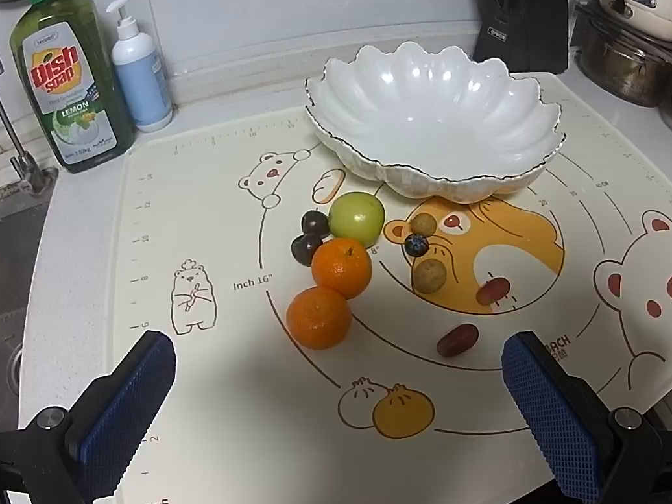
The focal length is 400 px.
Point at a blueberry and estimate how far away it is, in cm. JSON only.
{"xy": [416, 244], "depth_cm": 33.6}
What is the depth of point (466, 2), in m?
0.587
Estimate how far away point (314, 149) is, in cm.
45.2
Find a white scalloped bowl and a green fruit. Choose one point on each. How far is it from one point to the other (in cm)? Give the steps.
White scalloped bowl: pixel (427, 124), depth ≈ 47.5 cm
Green fruit: pixel (355, 215), depth ≈ 32.2 cm
Gap across the image ≈ 15.0 cm
Depth gap = 47.5 − 32.2 = 15.3 cm
Distance = √(gap across the image² + depth gap²) = √(15.0² + 15.3²) = 21.4 cm
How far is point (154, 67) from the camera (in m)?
0.440
